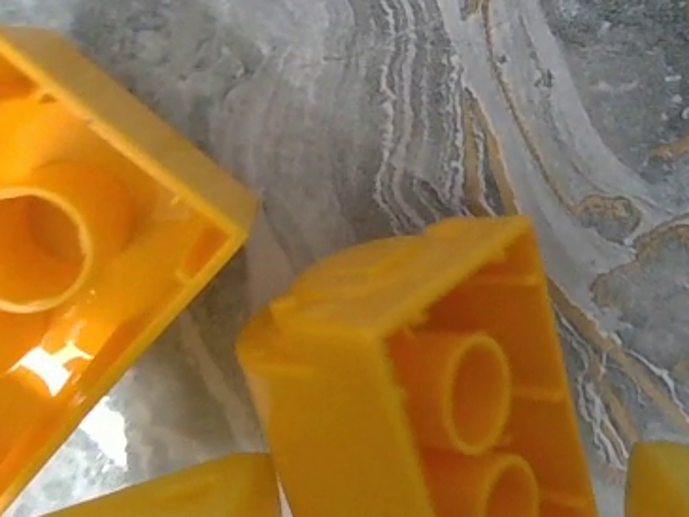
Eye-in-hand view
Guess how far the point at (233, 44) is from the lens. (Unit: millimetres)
95 mm

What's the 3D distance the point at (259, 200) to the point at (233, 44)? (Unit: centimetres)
2.0 cm

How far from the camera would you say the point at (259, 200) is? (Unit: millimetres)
99 mm

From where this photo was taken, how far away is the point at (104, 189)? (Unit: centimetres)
8.6 cm

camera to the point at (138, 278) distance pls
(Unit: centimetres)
8.7 cm

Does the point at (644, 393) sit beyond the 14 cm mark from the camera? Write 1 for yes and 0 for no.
0

